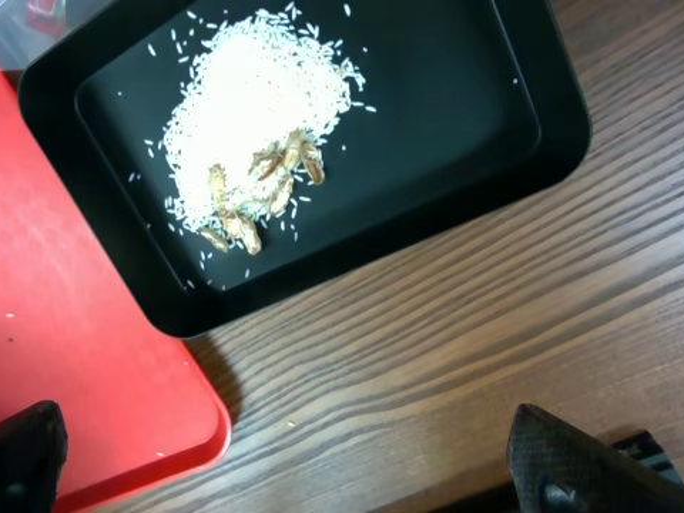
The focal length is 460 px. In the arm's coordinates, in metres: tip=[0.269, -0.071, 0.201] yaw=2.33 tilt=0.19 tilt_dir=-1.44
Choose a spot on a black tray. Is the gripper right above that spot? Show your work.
Black tray: at (476, 136)
Going straight down, the gripper lands at: (341, 209)
Error right in the image: about 0.076 m
Error up in the image: about 0.047 m
Image right, in the arm's axes = (cos(yaw), sin(yaw)) = (cos(2.33), sin(2.33)) = (-0.688, 0.725)
Image up, in the arm's axes = (-sin(yaw), cos(yaw)) = (-0.725, -0.688)
Move = error right * image right + error up * image up = 0.076 * (-0.688, 0.725) + 0.047 * (-0.725, -0.688) = (-0.086, 0.023) m
Target = tip + move = (0.269, -0.071) + (-0.086, 0.023) = (0.183, -0.048) m
Length of the move = sqrt((-0.086)^2 + 0.023^2) = 0.089 m
Lined up (within 0.02 m)? 0.089 >= 0.02, so no
